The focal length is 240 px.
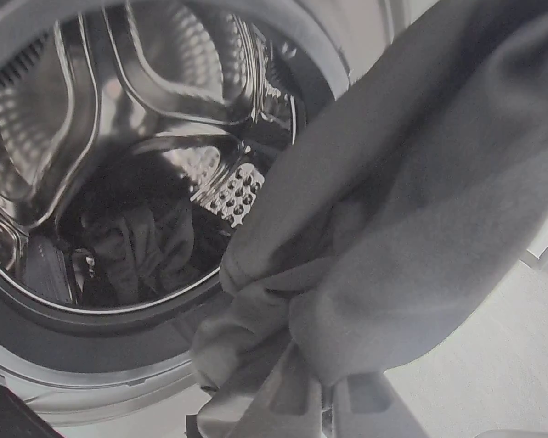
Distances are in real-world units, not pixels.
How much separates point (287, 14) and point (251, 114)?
0.394m

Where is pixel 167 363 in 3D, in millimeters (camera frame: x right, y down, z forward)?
(-112, 146, 219)

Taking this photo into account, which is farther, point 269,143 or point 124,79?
point 269,143

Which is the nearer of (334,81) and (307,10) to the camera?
(307,10)

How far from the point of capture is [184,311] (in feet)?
0.958

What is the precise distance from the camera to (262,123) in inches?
17.52

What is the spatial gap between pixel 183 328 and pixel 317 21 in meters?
0.311

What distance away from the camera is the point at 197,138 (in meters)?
0.426

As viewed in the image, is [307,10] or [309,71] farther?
[309,71]

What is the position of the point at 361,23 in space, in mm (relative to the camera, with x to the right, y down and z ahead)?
(53, -129, 119)

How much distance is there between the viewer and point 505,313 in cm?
72.2

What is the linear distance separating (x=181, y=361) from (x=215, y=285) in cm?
10.5

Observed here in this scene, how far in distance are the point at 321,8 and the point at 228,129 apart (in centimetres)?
38.0

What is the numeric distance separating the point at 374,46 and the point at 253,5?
0.113 metres

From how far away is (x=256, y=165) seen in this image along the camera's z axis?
0.477 m

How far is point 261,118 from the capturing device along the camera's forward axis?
453 mm

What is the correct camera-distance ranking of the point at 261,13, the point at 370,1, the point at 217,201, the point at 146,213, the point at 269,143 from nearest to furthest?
1. the point at 261,13
2. the point at 370,1
3. the point at 146,213
4. the point at 269,143
5. the point at 217,201

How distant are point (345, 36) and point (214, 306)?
1.013 ft

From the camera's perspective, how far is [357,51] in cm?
13.6

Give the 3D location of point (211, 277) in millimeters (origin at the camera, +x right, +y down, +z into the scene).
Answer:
(-83, 78, 317)

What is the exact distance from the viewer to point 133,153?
357 mm

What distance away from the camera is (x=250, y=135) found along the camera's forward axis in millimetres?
446

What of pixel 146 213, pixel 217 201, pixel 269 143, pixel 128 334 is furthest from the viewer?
pixel 217 201
